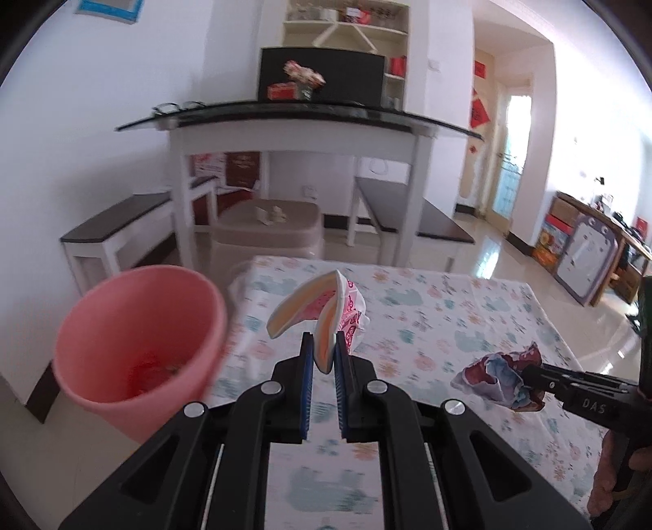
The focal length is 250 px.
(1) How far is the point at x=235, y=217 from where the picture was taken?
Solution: I'd say 61.4 centimeters.
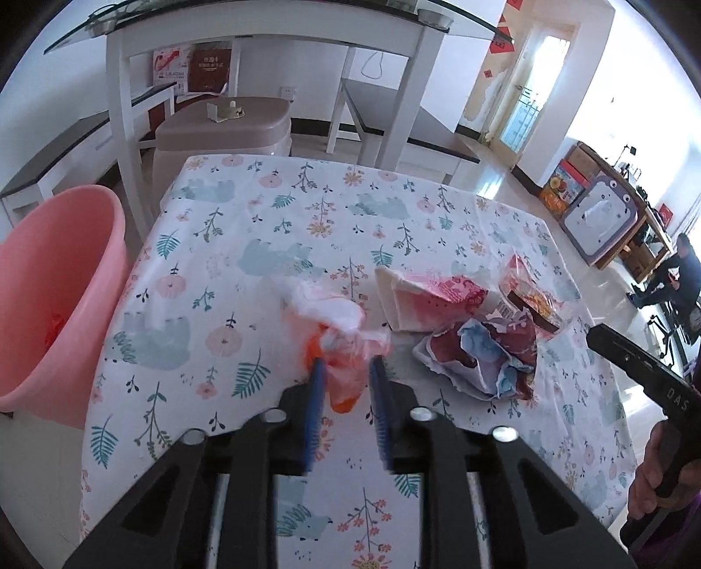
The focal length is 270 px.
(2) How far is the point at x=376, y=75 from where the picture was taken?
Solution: I'd say 110.9 centimeters.
